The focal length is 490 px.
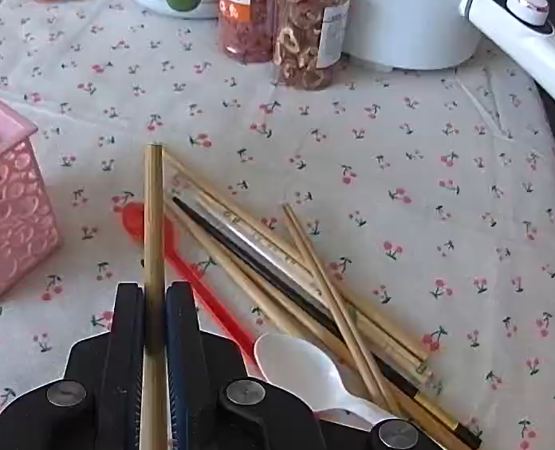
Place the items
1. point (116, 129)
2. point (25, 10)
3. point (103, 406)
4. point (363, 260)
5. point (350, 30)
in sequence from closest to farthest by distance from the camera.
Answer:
point (103, 406) < point (363, 260) < point (116, 129) < point (350, 30) < point (25, 10)

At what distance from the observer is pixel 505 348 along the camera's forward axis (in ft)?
0.933

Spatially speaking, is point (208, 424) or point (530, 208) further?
point (530, 208)

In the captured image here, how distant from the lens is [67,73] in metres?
0.382

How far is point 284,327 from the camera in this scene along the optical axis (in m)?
0.276

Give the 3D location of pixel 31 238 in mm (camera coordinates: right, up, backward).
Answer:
(-142, -10, -262)

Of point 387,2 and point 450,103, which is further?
point 450,103

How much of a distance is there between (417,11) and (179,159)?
0.746ft

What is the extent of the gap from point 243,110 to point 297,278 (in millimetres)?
151

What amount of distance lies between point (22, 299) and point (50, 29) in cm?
29.1

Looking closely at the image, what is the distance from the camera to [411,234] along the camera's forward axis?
329 millimetres

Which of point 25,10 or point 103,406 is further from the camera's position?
point 25,10

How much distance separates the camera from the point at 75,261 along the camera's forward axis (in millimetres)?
285

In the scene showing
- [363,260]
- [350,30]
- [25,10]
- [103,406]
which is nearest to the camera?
[103,406]

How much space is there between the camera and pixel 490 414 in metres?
0.258

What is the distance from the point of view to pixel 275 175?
0.346 meters

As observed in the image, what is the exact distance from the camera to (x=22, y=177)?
22.9 centimetres

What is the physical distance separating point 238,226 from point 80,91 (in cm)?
18.6

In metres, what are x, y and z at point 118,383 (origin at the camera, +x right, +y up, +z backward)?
(-0.027, -0.029, -0.082)

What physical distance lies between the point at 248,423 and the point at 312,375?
0.617 feet

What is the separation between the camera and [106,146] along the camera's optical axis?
34.1cm

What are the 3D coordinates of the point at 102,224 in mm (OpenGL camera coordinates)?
(-113, 0, -304)
